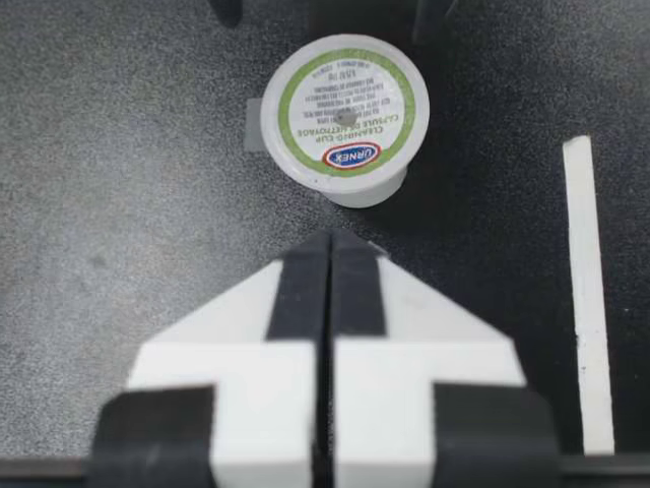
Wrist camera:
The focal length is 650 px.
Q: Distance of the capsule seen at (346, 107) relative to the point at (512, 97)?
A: 7 cm or so.
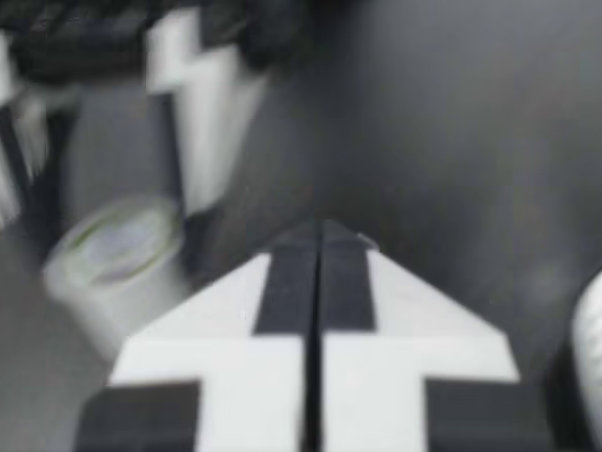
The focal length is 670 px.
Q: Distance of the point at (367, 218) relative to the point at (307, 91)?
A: 11 cm or so.
